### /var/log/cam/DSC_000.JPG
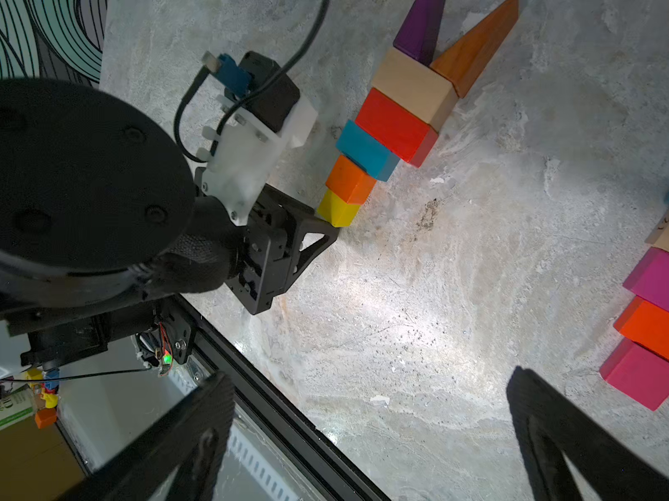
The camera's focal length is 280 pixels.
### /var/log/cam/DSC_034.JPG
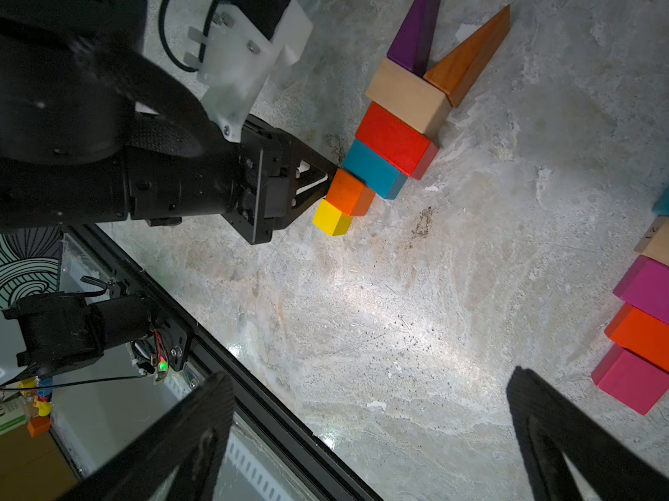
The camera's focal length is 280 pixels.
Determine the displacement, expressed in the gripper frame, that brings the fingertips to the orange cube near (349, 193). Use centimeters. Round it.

2 cm left, 2 cm up, 17 cm forward

